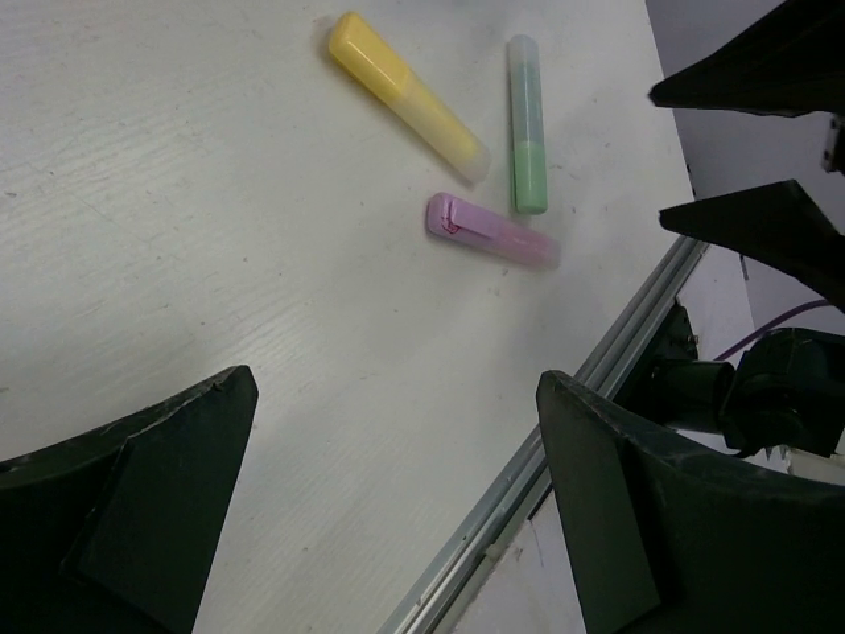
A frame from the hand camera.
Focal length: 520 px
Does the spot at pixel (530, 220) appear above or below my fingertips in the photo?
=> The spot at pixel (530, 220) appears above the fingertips in the photo.
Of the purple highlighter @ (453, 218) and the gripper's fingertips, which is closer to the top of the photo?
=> The purple highlighter @ (453, 218) is closer to the top edge than the gripper's fingertips.
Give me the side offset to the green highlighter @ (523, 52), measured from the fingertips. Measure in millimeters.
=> 76 millimeters to the right, roughly.
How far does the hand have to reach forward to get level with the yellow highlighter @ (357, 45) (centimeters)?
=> Roughly 17.4 centimeters ahead of the tips.
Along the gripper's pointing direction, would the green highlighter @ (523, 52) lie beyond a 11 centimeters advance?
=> Yes
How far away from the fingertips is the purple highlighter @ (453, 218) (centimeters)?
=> About 15.9 centimeters straight-line.
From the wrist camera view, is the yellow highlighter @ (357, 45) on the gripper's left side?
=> Yes
